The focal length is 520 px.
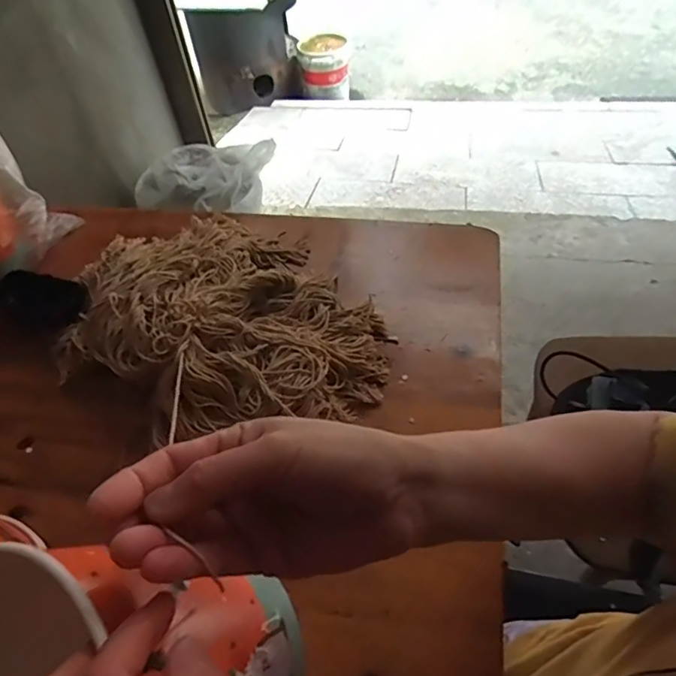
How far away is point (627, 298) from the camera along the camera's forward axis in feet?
4.69

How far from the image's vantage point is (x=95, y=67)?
44.61 inches

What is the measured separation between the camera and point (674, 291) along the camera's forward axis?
1424mm

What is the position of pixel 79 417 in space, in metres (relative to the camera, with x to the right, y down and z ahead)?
(-0.237, 0.073, 0.473)

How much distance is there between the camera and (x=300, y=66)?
252.9cm

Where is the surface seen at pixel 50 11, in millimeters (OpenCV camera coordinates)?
(-558, -634, 1003)

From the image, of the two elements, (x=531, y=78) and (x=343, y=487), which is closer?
(x=343, y=487)

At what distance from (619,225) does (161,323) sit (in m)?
1.55

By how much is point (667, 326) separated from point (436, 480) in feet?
4.76

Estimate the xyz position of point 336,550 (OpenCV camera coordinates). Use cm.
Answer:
(-0.1, 9.5, 23.0)

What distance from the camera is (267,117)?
227.5cm

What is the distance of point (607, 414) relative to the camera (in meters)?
0.34

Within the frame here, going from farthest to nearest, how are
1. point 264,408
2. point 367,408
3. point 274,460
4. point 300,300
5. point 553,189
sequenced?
point 553,189, point 300,300, point 367,408, point 264,408, point 274,460

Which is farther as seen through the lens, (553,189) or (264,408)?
(553,189)

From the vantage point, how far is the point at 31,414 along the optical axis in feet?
1.57

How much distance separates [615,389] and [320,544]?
2.186ft

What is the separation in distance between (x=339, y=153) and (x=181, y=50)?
3.139 ft

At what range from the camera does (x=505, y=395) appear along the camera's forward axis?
127.8cm

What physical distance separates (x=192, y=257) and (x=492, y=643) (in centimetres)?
41.4

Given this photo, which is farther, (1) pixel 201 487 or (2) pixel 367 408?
(2) pixel 367 408

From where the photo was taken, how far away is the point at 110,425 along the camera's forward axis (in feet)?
1.52

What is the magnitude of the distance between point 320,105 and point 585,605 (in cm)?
238.2

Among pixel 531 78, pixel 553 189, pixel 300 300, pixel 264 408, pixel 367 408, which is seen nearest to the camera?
pixel 264 408
